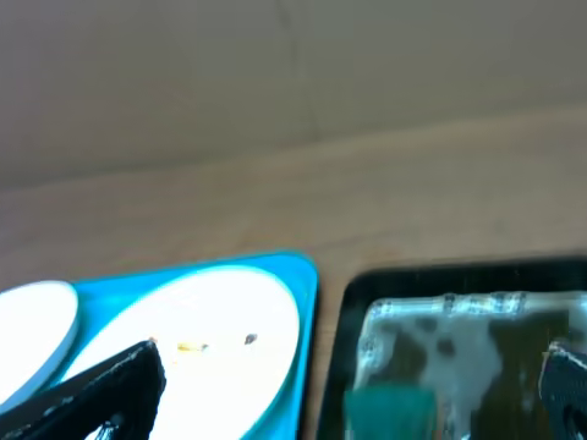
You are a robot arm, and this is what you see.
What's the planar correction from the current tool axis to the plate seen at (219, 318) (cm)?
Aligning the claw with the plate seen at (219, 318) in the end effector's frame takes 11.6 centimeters to the left and 15.4 centimeters down.

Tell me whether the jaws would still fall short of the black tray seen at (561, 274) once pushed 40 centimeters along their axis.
Nope.

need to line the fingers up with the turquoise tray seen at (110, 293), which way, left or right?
My answer: left.

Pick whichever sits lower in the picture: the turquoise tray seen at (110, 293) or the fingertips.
In the picture, the fingertips appear lower than the turquoise tray seen at (110, 293).

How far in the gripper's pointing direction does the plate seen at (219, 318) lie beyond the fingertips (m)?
0.208 meters ahead.

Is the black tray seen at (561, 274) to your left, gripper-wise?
Nope.

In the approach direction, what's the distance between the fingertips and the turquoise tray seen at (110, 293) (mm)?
Still 270 millimeters.

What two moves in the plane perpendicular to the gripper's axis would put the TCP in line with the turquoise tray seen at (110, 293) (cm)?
Move 25.4 centimeters to the left and 17.3 centimeters down.

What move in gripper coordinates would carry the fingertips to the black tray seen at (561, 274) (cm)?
The TCP reaches the black tray seen at (561, 274) after a tool-frame translation of 14.8 centimeters to the right, 8.0 centimeters down and 16.6 centimeters forward.

